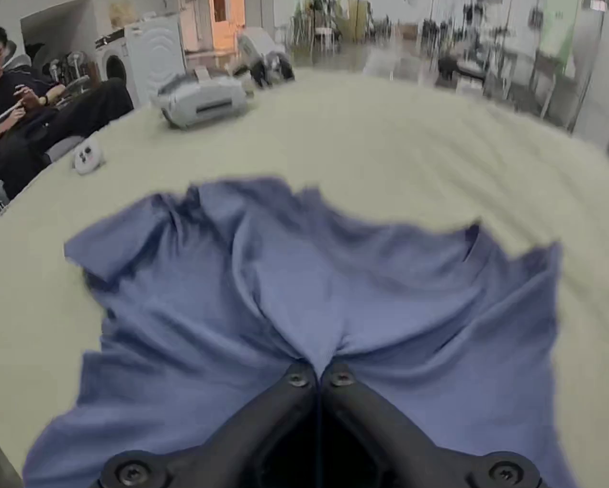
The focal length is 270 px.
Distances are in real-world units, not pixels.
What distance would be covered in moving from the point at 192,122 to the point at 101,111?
605 millimetres

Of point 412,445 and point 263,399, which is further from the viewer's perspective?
point 263,399

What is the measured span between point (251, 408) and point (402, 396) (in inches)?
4.40

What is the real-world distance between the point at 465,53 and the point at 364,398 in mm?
4415

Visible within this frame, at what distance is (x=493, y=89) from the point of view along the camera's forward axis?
2.797 metres

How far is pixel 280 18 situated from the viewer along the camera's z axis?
4866mm

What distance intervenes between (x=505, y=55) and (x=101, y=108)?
4.418 meters

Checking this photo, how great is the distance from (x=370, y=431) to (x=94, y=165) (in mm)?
647

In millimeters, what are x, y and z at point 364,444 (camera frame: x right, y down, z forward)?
(16, 57, 63)

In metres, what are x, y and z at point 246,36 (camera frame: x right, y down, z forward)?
(-0.178, -0.608, 0.637)

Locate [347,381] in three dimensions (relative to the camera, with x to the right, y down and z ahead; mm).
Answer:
(14, 47, 85)

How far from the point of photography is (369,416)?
0.223 ft

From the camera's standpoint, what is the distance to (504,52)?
7.892 feet

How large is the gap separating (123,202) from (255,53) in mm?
583

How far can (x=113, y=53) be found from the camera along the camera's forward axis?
4.911ft

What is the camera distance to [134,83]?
1.663 metres

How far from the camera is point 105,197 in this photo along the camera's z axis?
0.387 metres

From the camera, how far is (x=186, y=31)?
16.200ft

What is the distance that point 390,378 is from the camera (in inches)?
5.76
